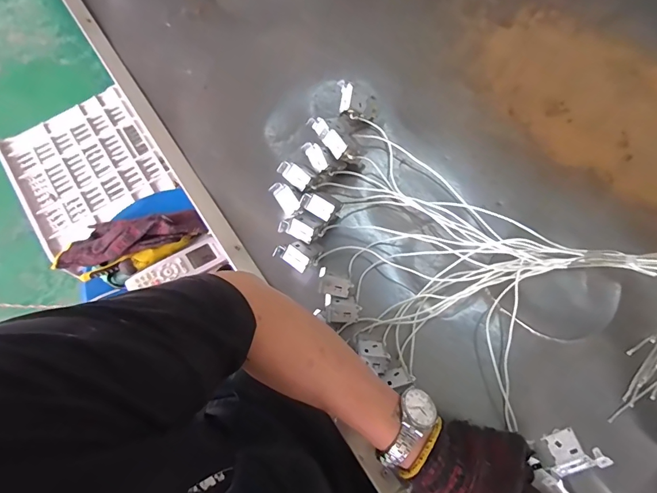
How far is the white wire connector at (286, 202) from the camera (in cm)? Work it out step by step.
Edges: (275, 183), (295, 213)
True size: about 4.7 cm
Size in pixels = sqrt((295 - 275)^2 + (213 - 183)^2) = 36 px
Focal length: about 410 px
Depth = focal length * true size / size in pixels = 410 * 4.7 / 36 = 53.5 cm
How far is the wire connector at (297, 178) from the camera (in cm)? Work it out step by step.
Edges: (279, 164), (309, 186)
True size: about 4.9 cm
Size in pixels = sqrt((309 - 279)^2 + (186 - 164)^2) = 37 px
Depth = focal length * true size / size in pixels = 410 * 4.9 / 37 = 54.3 cm
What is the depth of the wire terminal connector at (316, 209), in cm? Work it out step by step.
Edges: (302, 196), (333, 215)
True size: about 4.7 cm
Size in pixels = sqrt((333 - 302)^2 + (215 - 196)^2) = 36 px
Depth = focal length * true size / size in pixels = 410 * 4.7 / 36 = 53.5 cm
